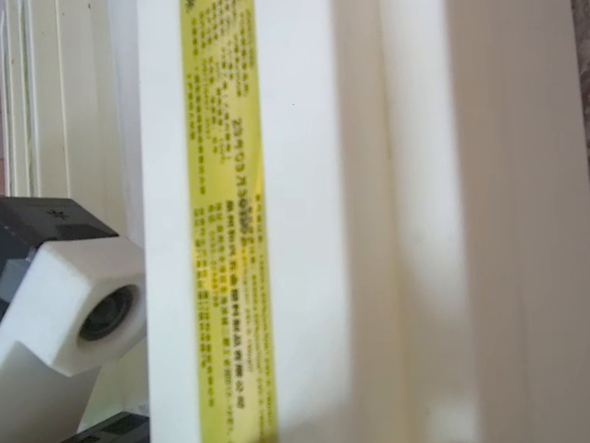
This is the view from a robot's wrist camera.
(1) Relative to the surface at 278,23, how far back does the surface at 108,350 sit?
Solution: 67 mm
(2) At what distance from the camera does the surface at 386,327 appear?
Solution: 81 mm
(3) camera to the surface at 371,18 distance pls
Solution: 85 mm
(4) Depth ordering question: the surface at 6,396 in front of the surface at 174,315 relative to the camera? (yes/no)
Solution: No
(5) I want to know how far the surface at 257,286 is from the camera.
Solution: 98 mm
